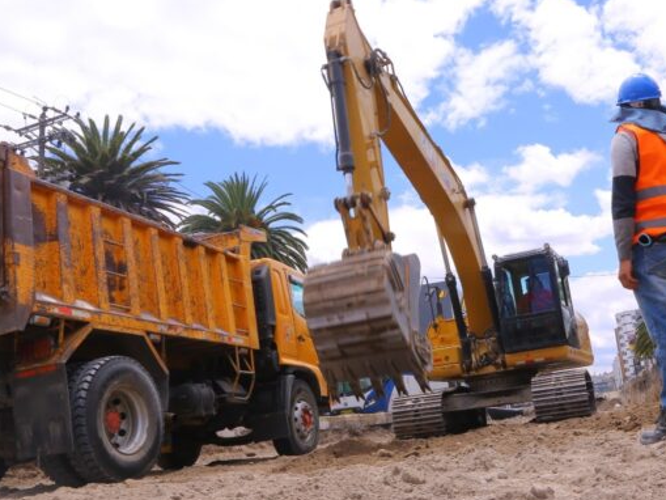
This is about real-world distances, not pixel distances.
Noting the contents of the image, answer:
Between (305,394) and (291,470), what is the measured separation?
4.63m

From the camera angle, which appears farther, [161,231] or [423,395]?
[423,395]

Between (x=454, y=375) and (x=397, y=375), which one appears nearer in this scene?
(x=397, y=375)

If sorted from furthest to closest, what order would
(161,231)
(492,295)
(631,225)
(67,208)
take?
(492,295)
(161,231)
(67,208)
(631,225)

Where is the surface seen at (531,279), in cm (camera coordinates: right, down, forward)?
(256, 38, 1093)

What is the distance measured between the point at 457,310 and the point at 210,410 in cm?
342

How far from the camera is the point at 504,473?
4.43 metres

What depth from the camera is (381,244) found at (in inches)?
222

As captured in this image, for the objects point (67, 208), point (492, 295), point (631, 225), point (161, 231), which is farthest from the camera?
point (492, 295)

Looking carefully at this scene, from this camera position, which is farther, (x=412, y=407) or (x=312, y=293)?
(x=412, y=407)

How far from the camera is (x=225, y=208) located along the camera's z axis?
36.8m

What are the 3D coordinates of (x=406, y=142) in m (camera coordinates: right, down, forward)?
(0.70, -1.03, 8.21)

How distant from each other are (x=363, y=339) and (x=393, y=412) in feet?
19.5

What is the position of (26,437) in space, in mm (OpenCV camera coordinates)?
(-2280, 1401, 6486)

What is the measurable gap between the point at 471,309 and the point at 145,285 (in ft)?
14.5

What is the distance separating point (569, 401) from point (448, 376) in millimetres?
1500

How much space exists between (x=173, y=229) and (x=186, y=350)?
4.43ft

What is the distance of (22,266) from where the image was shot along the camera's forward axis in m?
6.58

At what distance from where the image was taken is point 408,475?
4.13 m

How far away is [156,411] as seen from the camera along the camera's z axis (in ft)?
24.4

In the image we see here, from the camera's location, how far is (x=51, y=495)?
16.6 ft

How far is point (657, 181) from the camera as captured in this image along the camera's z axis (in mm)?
4783

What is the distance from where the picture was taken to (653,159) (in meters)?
4.80
